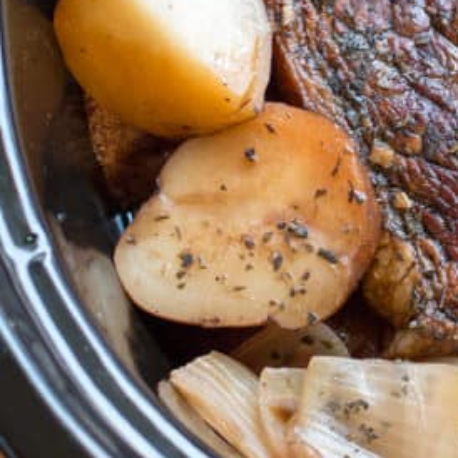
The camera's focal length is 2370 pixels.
Input: depth of the potato at <253, 226>
a) 51cm
b) 5cm
c) 12cm
d) 24cm
Output: a
Input: Tell me if the potato at <253, 226> would slide into a 8cm opening without touching the sides.
a) No
b) Yes
Output: b
